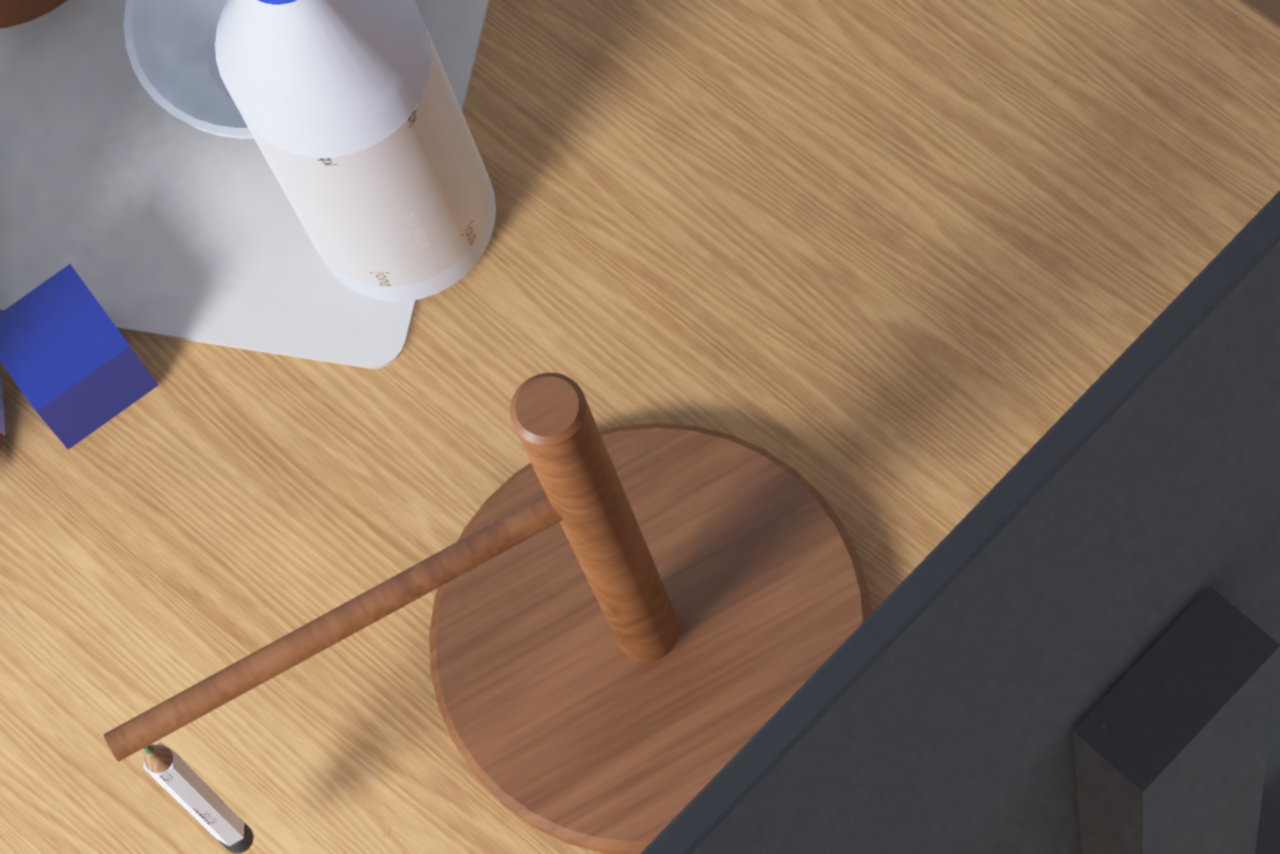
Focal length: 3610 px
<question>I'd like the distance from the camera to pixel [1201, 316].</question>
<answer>The depth is 0.79 m.</answer>
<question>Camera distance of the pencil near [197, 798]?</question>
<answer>The depth is 1.18 m.</answer>
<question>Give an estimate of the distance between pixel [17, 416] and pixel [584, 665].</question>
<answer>0.24 m or so.</answer>
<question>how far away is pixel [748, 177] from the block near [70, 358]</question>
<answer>0.26 m or so.</answer>
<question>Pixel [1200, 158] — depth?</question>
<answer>Estimated at 1.32 m.</answer>
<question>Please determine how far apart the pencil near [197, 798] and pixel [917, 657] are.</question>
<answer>They're about 0.44 m apart.</answer>
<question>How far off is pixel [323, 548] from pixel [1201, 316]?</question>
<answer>I'd say 0.58 m.</answer>
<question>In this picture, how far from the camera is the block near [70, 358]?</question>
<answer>Maybe 1.31 m.</answer>
